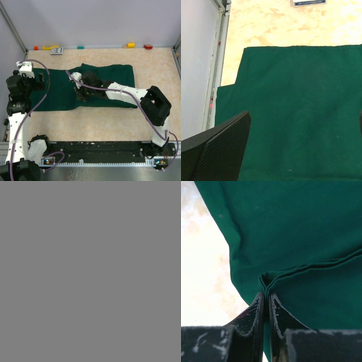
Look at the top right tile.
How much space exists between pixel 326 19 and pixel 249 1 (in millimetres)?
234

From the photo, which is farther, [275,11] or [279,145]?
[275,11]

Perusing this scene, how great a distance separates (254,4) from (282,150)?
40.9 cm

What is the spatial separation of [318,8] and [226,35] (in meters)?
0.261

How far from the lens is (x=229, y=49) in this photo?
0.505m

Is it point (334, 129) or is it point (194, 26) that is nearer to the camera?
point (334, 129)

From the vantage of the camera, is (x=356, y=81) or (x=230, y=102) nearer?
(x=356, y=81)

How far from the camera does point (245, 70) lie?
46.3 centimetres

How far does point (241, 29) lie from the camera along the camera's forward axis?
1.711 ft

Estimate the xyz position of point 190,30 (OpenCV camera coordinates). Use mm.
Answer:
(-186, -140, 476)

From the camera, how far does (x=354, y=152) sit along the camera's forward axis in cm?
32.6

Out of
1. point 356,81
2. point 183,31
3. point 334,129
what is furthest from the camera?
point 183,31

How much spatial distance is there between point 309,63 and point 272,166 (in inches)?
9.19

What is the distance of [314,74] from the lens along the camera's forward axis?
16.17 inches

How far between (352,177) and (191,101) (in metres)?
0.375

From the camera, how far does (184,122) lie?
1.411ft

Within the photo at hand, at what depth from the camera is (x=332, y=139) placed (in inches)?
13.60

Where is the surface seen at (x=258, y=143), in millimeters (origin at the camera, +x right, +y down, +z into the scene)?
(-23, 107, 384)

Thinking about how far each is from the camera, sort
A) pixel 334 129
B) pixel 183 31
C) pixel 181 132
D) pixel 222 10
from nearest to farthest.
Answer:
1. pixel 334 129
2. pixel 181 132
3. pixel 183 31
4. pixel 222 10

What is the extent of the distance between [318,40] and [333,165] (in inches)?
11.27

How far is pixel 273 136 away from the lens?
0.381 meters

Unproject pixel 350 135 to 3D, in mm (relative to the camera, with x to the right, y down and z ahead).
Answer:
(151, 87, 339)

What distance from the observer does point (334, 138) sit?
1.134 feet
